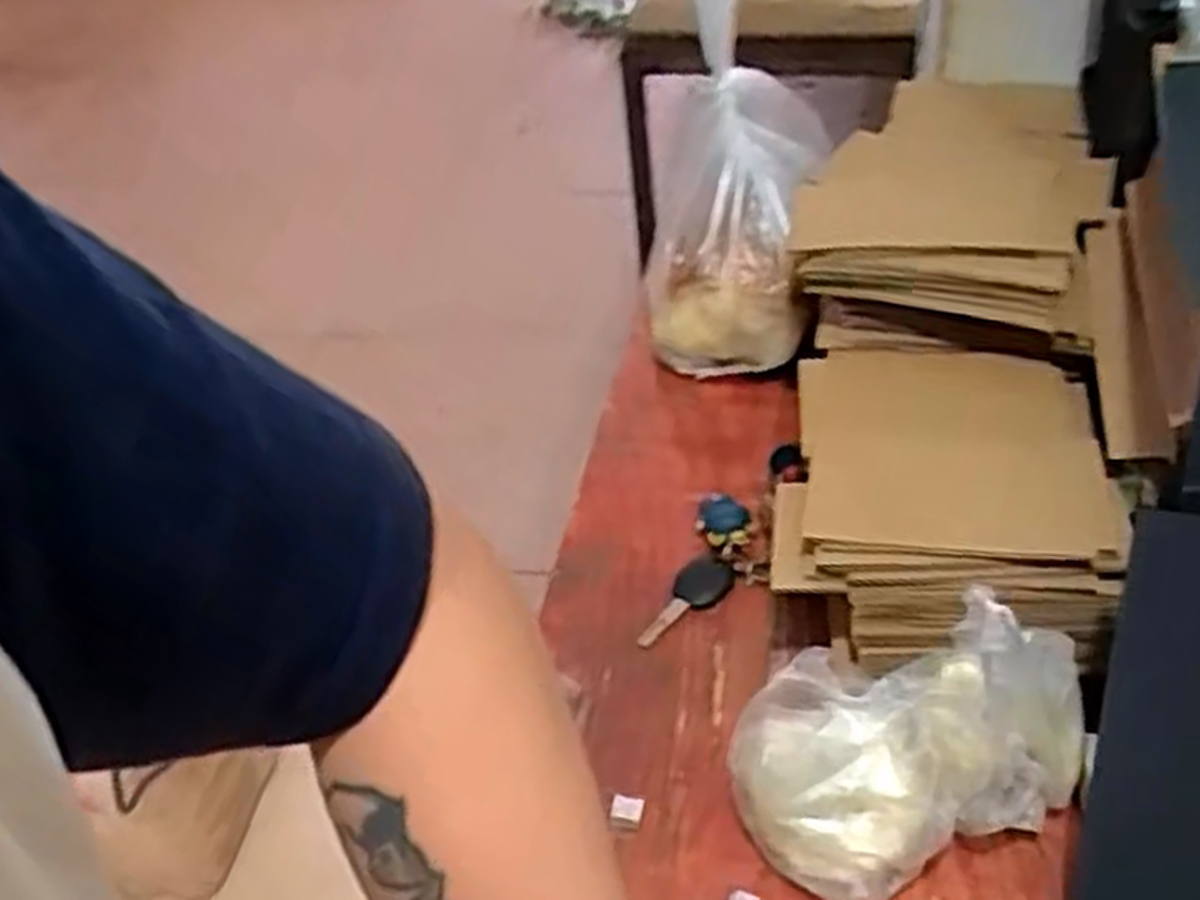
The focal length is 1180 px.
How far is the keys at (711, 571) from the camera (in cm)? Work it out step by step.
Edge pixels: (718, 494), (649, 648)
Actual size ~ 9.8 cm
Size in the image = sqrt((718 - 649)**2 + (648 - 494)**2) = 169 px
Distance = focal length * actual size / size in the image = 1180 * 9.8 / 169 = 68.4 cm
